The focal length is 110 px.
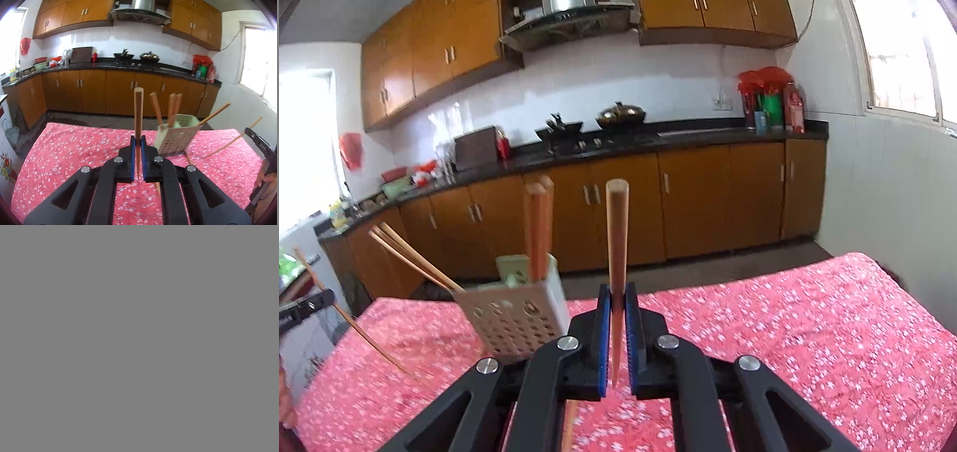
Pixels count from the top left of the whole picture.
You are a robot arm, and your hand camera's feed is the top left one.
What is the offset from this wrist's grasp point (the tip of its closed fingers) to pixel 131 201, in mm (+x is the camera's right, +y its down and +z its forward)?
(-16, 192, 70)

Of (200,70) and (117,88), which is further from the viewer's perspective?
(200,70)

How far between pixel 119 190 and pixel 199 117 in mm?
2015

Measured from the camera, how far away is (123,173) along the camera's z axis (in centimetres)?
6.7

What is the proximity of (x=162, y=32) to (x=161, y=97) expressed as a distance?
1.25 metres

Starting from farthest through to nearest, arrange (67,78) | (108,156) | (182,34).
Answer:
(182,34) → (67,78) → (108,156)

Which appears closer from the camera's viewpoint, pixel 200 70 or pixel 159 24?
pixel 159 24

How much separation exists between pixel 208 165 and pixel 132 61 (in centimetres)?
166.2

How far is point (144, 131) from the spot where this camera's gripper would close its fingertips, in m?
0.33

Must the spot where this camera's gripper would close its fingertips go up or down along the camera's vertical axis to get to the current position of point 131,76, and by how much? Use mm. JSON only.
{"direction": "up", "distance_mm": 509}

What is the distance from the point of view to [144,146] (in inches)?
3.86

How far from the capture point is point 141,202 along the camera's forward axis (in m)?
0.20

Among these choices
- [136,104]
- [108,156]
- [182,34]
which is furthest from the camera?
[182,34]

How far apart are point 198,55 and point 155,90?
1292 mm

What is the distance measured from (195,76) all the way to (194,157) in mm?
1828

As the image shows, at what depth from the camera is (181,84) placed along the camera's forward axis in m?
1.44

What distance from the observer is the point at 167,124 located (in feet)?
0.90

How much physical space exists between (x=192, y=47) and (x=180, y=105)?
1.28 m

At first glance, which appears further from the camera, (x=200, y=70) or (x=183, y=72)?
(x=183, y=72)

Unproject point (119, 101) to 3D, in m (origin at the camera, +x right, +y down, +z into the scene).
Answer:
(-0.262, -0.165, 1.501)

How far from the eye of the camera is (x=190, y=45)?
1.62 meters

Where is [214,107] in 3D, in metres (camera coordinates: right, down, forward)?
(1.484, -0.099, 1.671)

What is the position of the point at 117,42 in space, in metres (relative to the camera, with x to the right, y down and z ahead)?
(-0.350, -1.224, 1.536)

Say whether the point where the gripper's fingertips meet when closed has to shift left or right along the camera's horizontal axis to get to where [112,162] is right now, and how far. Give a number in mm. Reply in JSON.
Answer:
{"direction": "left", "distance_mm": 19}

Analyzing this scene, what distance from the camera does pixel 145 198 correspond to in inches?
8.37

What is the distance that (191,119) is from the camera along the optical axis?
0.34m

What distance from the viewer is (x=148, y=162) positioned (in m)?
0.08
